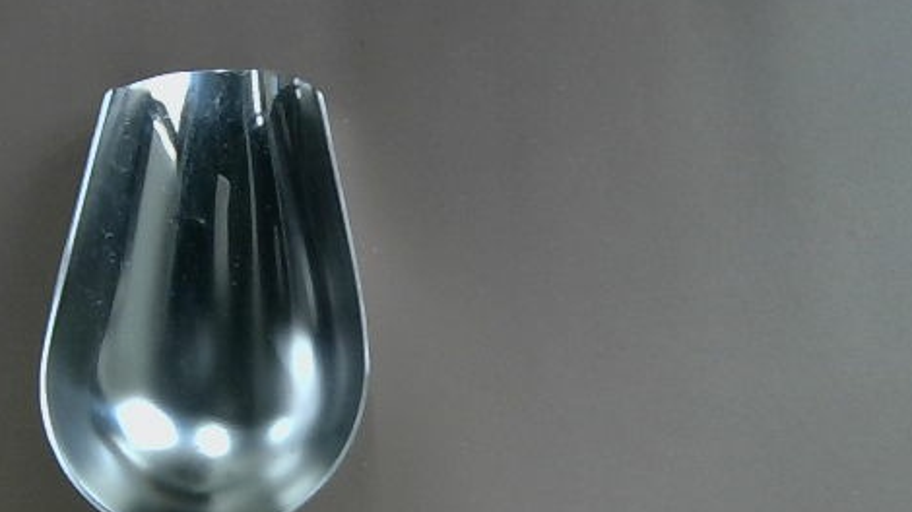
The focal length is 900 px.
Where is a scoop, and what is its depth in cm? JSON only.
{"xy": [206, 355], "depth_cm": 26.1}
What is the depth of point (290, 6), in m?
0.280
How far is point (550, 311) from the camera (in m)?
0.275
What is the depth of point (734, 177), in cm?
27.1
